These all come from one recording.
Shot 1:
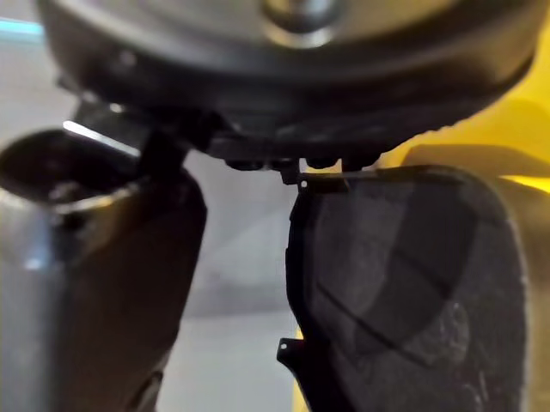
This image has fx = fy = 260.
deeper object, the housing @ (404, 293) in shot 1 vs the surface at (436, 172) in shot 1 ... the housing @ (404, 293) in shot 1
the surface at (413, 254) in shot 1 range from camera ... 0.130 meters
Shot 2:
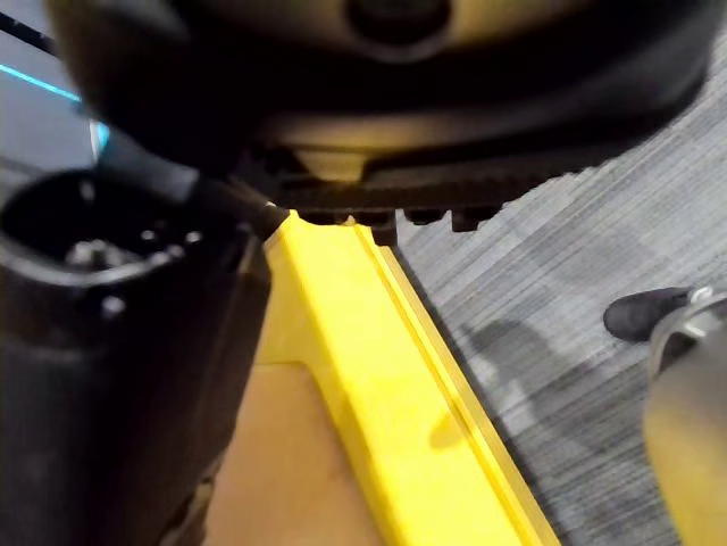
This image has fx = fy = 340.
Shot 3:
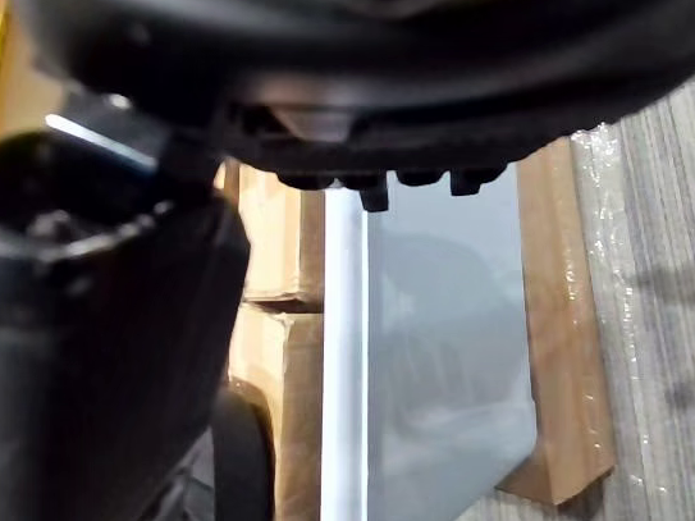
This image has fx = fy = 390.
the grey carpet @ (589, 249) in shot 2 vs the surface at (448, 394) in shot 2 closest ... the surface at (448, 394) in shot 2
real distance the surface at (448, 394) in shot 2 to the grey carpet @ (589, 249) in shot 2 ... 0.348 meters
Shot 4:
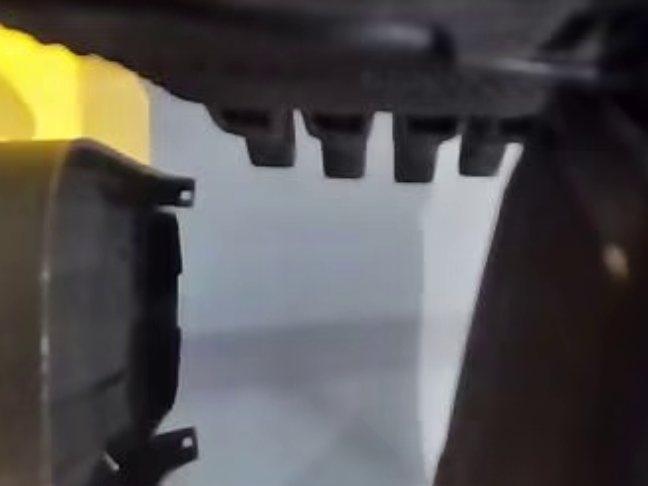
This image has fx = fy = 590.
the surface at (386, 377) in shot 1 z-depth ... 0.145 meters
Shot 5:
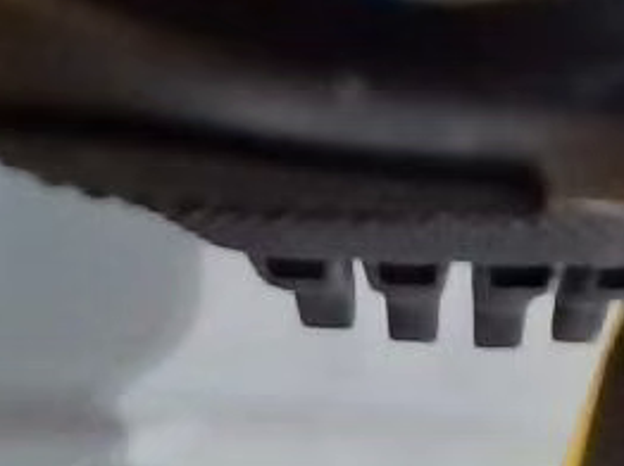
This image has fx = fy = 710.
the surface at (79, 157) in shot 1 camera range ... 0.049 meters
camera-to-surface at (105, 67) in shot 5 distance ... 0.055 meters
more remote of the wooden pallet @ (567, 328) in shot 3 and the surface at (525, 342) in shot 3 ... the wooden pallet @ (567, 328) in shot 3
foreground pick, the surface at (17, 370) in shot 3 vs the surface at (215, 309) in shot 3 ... the surface at (17, 370) in shot 3
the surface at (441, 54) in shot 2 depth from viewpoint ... 0.042 meters
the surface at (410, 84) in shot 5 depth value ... 0.049 meters
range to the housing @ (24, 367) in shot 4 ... 0.155 meters
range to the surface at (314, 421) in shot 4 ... 0.815 meters
